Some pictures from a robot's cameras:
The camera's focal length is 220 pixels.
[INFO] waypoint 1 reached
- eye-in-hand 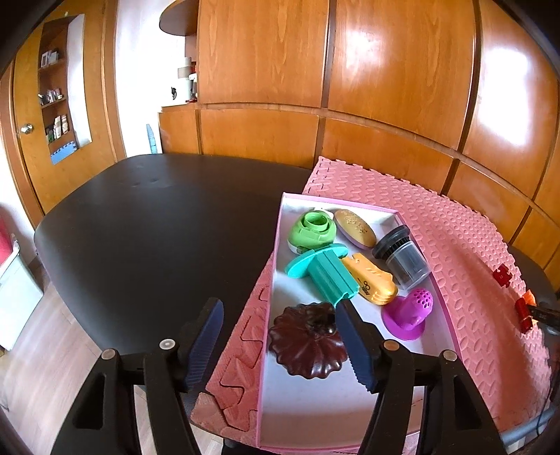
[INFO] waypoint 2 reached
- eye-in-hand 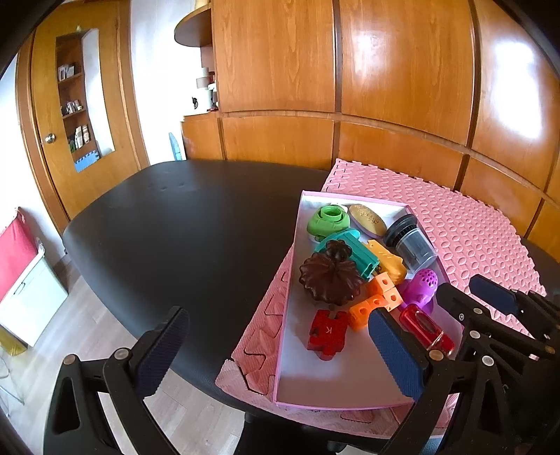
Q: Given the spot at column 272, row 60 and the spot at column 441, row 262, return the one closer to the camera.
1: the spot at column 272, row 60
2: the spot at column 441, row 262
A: 2
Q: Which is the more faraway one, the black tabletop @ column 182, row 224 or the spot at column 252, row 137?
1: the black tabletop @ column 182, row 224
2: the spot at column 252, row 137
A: 2
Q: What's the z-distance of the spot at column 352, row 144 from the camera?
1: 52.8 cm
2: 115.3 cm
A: 1
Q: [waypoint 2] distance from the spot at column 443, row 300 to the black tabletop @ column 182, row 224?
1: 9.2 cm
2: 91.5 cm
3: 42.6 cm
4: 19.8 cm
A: 3
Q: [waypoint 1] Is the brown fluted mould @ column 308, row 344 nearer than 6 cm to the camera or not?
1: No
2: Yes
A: 1
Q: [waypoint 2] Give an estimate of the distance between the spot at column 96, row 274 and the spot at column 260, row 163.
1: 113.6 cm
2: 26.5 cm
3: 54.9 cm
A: 3
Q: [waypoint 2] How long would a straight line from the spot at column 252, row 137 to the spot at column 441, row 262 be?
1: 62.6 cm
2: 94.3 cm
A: 1
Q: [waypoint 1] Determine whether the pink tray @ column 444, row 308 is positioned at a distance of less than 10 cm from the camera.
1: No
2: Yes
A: 1
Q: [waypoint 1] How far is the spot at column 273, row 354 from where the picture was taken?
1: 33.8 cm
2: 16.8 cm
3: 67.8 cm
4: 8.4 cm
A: 2
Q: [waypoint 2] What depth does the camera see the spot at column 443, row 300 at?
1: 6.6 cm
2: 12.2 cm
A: 2
